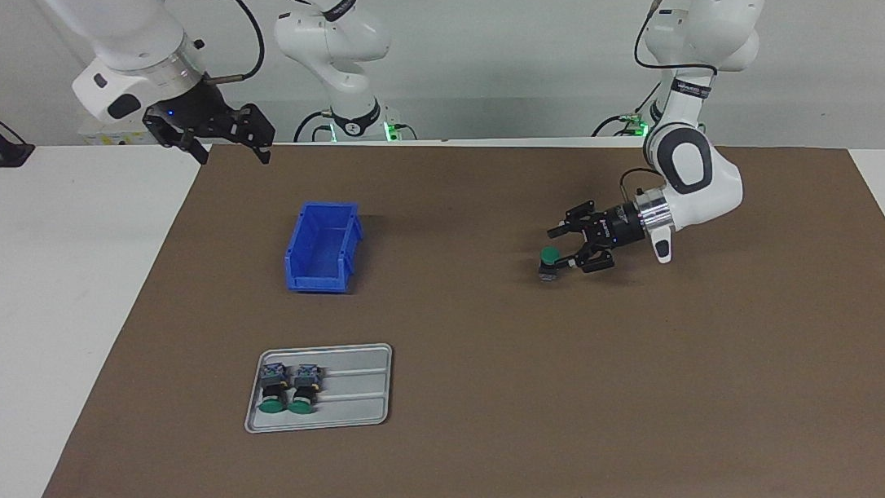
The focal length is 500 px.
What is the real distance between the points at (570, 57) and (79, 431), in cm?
162.7
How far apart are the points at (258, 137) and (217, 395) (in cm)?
48.4
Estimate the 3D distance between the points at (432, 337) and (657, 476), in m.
0.453
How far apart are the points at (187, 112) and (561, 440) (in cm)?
71.8
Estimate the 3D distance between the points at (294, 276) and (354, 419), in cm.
30.3
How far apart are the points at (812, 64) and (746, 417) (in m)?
1.516
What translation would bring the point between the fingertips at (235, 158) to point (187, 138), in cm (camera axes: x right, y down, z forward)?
-2.5, -1.4, -7.0
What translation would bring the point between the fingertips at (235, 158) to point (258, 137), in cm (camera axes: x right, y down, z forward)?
6.6, -1.8, -6.1
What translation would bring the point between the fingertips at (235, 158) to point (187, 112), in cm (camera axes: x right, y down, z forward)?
2.0, -3.2, -13.8
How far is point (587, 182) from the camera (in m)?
1.181
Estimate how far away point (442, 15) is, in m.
1.613
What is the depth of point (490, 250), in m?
1.062
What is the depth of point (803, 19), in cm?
167.8
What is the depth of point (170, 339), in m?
0.930
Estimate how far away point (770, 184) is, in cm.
118.5
